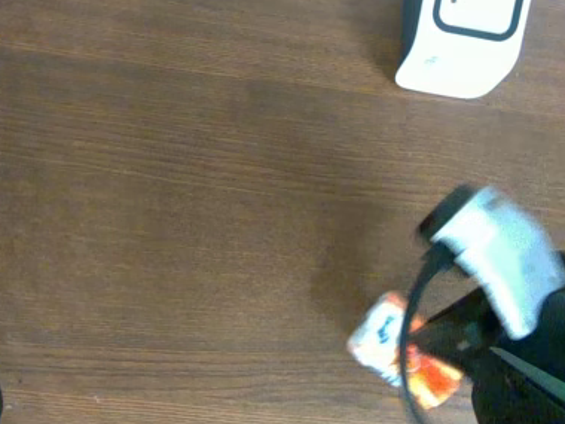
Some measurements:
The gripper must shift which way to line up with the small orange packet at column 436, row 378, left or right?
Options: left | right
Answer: right
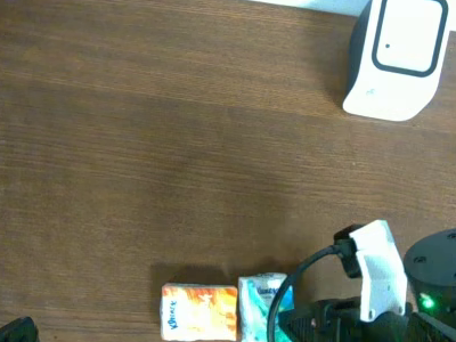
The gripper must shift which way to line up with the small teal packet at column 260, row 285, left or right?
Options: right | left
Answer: right
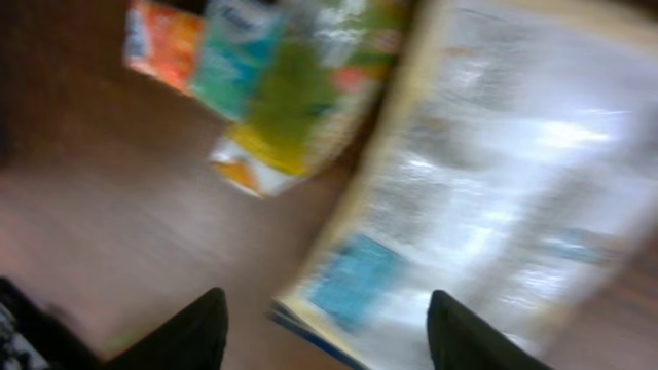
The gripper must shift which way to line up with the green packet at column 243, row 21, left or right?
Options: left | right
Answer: left
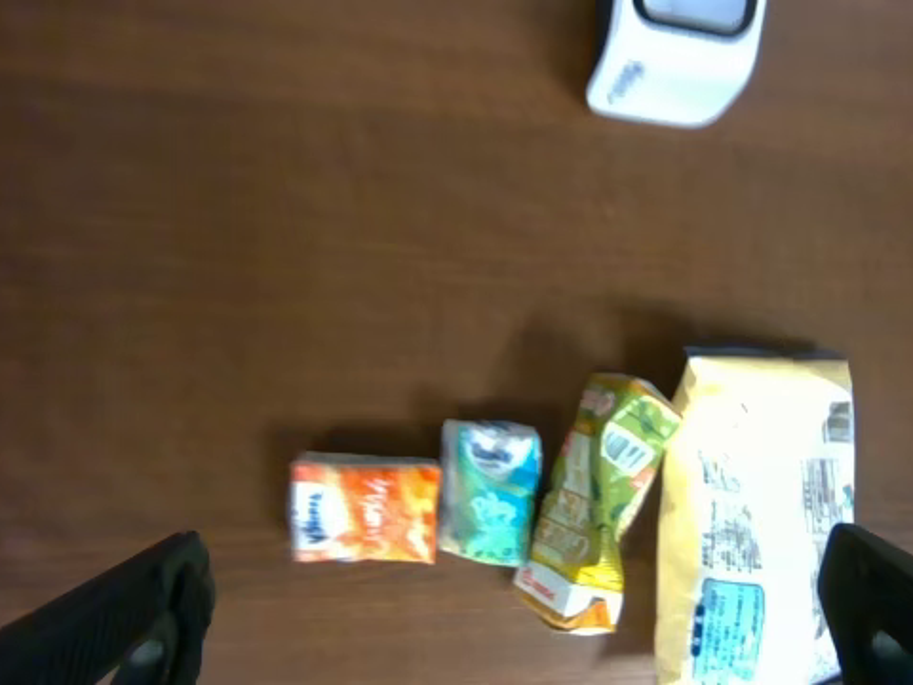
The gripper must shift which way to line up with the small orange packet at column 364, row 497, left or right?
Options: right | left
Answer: left
